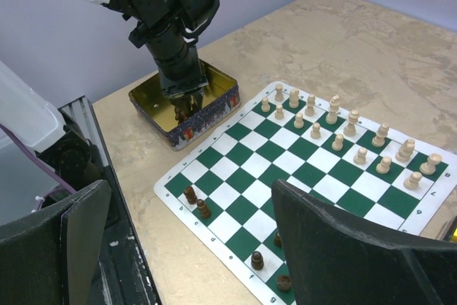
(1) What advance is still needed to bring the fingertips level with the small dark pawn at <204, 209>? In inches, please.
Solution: 4.4
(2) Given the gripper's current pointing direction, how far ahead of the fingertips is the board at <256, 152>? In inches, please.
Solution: 8.7
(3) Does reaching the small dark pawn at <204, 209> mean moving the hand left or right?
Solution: right
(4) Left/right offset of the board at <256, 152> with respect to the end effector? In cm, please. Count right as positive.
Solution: 11.0
